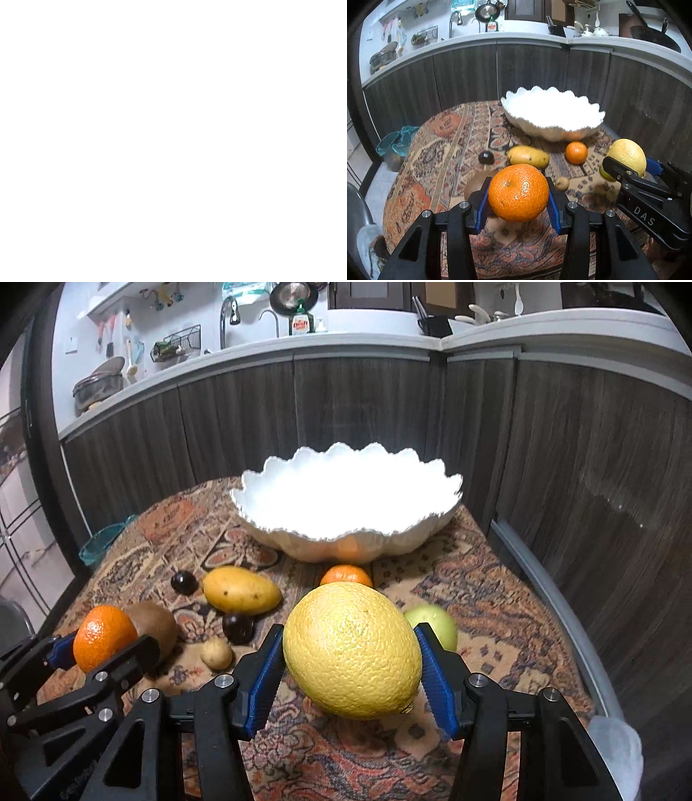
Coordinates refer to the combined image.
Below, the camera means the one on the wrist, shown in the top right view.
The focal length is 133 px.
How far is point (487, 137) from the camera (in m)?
0.31
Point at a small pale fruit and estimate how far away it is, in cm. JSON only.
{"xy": [562, 183], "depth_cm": 19.0}
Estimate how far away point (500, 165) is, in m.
0.24
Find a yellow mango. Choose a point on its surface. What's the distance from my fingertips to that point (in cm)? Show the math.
Where the fingertips would meet: pixel (517, 180), depth ≈ 13.1 cm
Yellow mango: pixel (528, 156), depth ≈ 21.6 cm
Forward = object depth - fingertip depth = 21.6 - 13.1 = 8.5 cm
Right of the fingertips ≈ 1.7 cm
Down from the fingertips ≈ -1.8 cm
Straight-line distance = sqrt(forward^2 + right^2 + down^2) = sqrt(8.5^2 + 1.7^2 + (-1.8)^2) = 8.9 cm
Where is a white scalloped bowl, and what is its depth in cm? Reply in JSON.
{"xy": [553, 127], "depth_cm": 22.6}
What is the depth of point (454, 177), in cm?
21.2
